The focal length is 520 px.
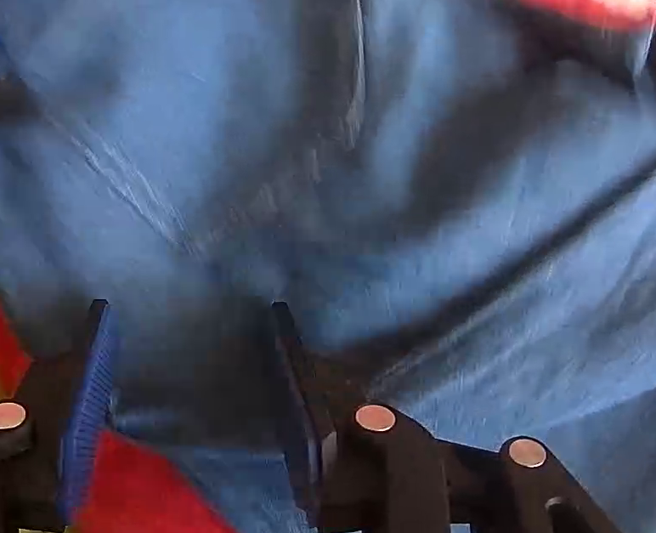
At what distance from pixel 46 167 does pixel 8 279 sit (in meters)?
0.035

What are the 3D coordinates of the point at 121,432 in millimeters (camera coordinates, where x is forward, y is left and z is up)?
(122, 50, -44)

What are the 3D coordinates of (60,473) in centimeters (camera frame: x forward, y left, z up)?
(6.5, 3.7, -3.2)

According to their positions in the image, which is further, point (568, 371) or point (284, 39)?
point (284, 39)

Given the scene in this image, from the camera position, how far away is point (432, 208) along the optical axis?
0.449 ft

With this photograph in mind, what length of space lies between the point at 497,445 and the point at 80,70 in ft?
0.545

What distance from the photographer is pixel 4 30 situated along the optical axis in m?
0.146

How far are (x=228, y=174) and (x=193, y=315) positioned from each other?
4.5cm

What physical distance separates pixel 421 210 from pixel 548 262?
0.038 m

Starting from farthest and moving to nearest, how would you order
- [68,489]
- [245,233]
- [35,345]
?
[245,233], [35,345], [68,489]

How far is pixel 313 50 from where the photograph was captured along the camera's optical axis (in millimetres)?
168

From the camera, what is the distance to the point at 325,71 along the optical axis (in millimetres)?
165

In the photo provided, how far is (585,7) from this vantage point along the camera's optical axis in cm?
21.6

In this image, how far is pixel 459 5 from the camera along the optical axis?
0.176 m

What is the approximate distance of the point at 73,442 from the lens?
0.072 meters

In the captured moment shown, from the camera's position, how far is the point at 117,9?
159 millimetres

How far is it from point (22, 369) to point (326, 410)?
0.107 m

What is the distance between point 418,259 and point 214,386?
0.195 feet

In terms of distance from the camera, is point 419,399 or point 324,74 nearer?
point 419,399

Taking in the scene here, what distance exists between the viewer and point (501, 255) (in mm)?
133

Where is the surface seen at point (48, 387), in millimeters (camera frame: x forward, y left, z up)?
(82, 48, -23)

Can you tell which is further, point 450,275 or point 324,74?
point 324,74

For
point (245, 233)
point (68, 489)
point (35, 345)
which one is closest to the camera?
point (68, 489)
